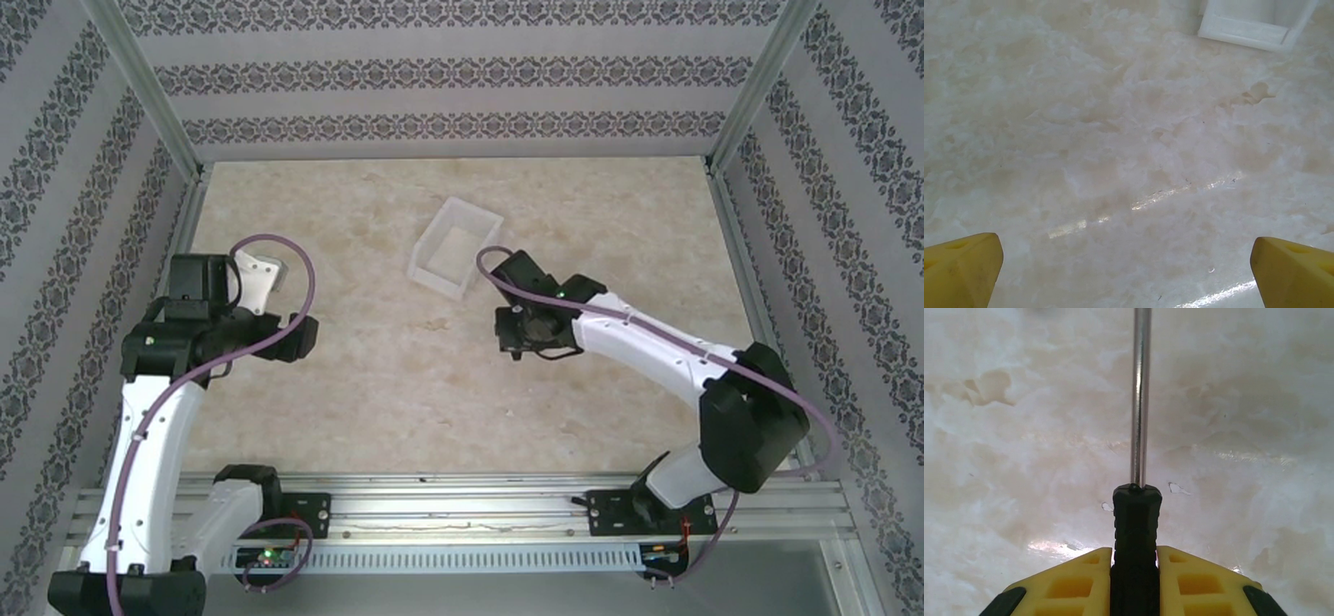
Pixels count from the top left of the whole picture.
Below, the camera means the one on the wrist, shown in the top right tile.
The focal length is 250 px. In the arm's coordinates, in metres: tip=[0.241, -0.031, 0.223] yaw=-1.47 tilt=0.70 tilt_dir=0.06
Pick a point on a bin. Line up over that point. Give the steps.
Bin: pixel (1257, 26)
Spot straight below the gripper: (1119, 227)
Gap right in the image ≈ 0.166 m
Gap up in the image ≈ 0.243 m
Image right, in the arm's axes = (cos(yaw), sin(yaw)) = (cos(-1.47), sin(-1.47)) = (0.101, -0.995)
Image up, in the arm's axes = (-sin(yaw), cos(yaw)) = (0.995, 0.101)
Move = gap right · image right + gap up · image up = 0.166 · (0.101, -0.995) + 0.243 · (0.995, 0.101) = (0.259, -0.141) m
Goal = tip + move = (0.241, -0.031) + (0.259, -0.141) = (0.500, -0.172) m
Length of the move = √(0.259² + (-0.141)²) = 0.295 m
Already lined up (within 0.02 m)? 0.295 ≥ 0.02, so no
